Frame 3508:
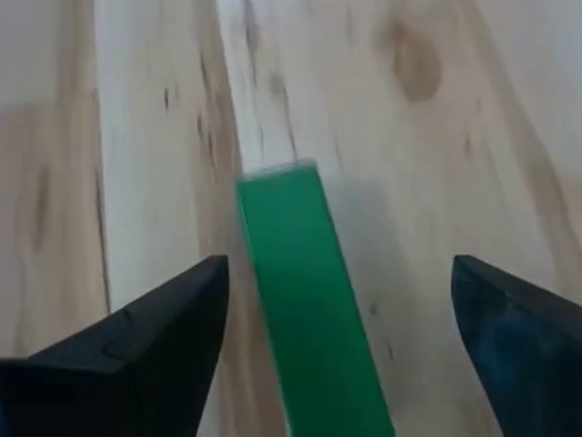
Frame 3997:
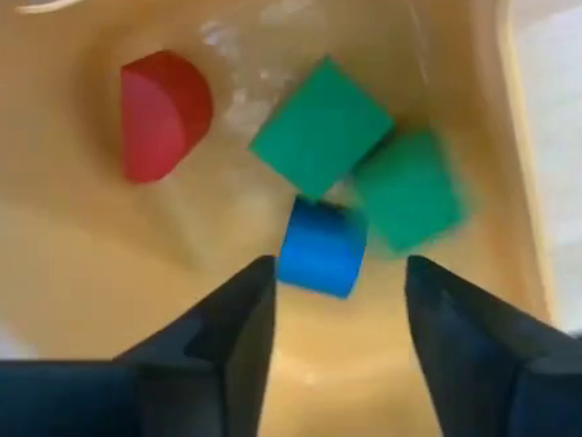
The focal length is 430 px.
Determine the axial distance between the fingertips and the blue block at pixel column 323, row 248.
roughly 37 millimetres
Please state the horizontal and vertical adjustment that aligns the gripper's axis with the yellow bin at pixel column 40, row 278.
88 millimetres to the left; 9 millimetres down
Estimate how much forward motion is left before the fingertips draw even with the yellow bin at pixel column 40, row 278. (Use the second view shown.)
roughly 14 millimetres
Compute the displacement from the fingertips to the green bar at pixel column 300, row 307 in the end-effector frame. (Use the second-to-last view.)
11 millimetres to the left; 7 millimetres down; 3 millimetres back
